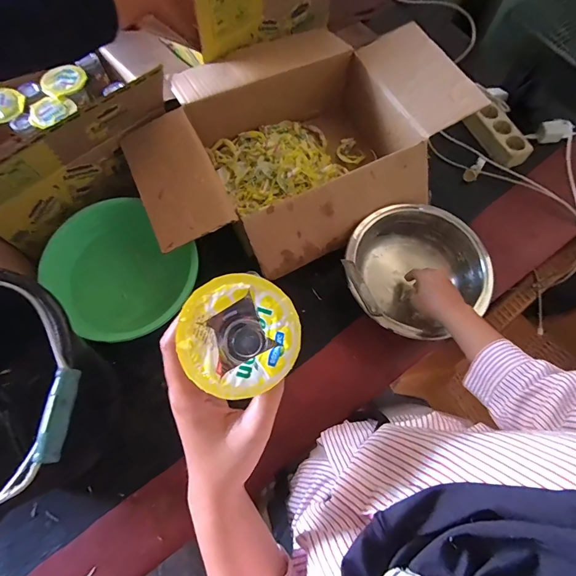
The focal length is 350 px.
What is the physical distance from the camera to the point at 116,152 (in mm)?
600

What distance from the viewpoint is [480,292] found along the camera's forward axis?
0.55 metres

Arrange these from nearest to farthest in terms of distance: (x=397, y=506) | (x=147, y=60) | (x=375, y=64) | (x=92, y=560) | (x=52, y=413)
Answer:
(x=397, y=506) → (x=52, y=413) → (x=92, y=560) → (x=375, y=64) → (x=147, y=60)

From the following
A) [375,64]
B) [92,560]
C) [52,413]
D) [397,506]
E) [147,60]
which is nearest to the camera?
[397,506]

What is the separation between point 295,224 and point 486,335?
11.95 inches

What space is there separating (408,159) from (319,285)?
0.818 ft

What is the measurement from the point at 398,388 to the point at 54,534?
0.98 m

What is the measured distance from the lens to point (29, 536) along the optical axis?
0.49m

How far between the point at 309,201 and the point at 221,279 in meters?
0.35

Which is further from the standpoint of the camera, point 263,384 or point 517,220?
point 517,220

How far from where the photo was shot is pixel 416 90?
0.57m

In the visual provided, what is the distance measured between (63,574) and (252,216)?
546 mm

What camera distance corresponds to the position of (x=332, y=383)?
56.2 centimetres

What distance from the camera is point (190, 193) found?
1.745 ft

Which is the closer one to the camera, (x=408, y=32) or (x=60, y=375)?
(x=60, y=375)

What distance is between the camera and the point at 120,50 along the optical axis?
26.89 inches

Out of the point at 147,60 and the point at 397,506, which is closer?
the point at 397,506

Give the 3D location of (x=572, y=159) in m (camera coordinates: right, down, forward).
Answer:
(0.540, -0.244, 0.669)

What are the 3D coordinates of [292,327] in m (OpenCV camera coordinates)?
(0.003, 0.024, 0.216)

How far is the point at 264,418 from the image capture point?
0.22 m

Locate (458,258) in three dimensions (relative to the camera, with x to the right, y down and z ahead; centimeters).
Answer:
(28.5, -5.0, 59.1)

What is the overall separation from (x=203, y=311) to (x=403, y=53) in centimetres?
61.1

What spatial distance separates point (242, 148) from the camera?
0.66 m
